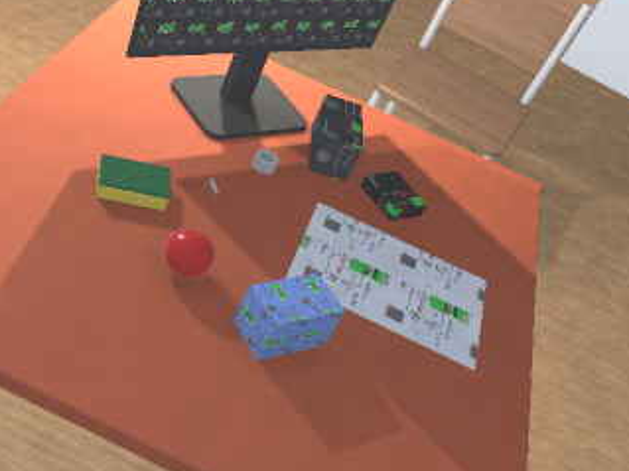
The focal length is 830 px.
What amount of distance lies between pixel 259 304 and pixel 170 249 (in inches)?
5.72

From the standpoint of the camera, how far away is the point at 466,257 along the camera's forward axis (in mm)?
1416

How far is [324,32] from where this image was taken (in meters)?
1.479

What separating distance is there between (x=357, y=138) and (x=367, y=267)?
23.9cm

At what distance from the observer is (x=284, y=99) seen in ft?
5.090

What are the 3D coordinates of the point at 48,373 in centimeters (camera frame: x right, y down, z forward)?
(-30.8, 16.0, 93.6)

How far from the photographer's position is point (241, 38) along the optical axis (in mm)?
1372

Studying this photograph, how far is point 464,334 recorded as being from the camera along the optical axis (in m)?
1.271

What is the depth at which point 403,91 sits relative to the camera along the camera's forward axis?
8.536ft

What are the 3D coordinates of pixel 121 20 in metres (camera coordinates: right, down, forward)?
(-0.369, -0.413, 1.565)

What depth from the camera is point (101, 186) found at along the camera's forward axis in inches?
46.00

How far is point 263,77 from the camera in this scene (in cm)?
158.0

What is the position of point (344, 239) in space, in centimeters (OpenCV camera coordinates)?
(4.5, 0.6, 132.8)

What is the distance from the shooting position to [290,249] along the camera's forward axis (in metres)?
1.262
